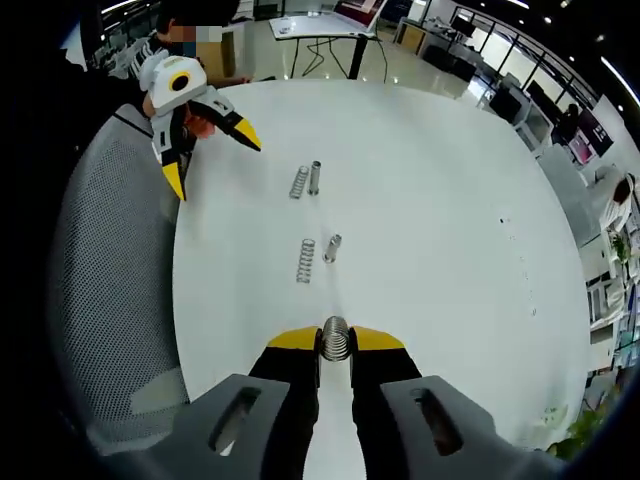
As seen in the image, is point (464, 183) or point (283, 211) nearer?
point (283, 211)

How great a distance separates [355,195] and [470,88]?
189.65 inches

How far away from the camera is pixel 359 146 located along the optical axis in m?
0.35

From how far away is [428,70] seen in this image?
8.834ft

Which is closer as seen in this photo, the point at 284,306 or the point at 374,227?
the point at 284,306

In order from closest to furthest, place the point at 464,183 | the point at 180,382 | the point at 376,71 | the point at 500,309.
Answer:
the point at 180,382, the point at 500,309, the point at 464,183, the point at 376,71

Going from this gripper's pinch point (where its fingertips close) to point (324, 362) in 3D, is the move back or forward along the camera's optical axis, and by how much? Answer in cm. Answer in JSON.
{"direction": "forward", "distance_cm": 8.2}

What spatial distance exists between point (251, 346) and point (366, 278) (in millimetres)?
161

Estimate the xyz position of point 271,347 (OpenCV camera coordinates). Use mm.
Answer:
(-25, 49, 82)

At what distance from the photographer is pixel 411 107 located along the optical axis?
17.83 inches

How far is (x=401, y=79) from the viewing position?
2.15m

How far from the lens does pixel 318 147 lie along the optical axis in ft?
1.11

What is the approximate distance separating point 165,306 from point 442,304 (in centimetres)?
38.4

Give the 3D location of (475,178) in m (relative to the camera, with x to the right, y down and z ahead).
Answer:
(0.326, -0.128, 0.376)

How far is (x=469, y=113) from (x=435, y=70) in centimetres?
396.9

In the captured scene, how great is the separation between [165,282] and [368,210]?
314mm

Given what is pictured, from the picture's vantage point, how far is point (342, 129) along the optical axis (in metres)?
0.37

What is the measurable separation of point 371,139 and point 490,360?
17.62 inches

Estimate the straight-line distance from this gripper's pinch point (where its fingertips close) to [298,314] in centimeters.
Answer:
11.3

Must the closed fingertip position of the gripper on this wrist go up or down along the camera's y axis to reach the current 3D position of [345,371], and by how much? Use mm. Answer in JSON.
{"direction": "down", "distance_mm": 92}

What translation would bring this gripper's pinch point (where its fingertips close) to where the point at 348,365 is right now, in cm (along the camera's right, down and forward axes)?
(1.9, 8.6, 8.3)

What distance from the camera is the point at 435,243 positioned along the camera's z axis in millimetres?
290

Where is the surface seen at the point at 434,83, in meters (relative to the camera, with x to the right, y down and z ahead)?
(1.686, -2.428, 2.398)

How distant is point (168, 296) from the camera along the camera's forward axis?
22.8cm

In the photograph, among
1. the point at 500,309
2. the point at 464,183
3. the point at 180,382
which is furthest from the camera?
the point at 464,183

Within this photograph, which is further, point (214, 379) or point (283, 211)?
point (283, 211)

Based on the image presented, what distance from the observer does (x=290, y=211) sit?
0.924 ft
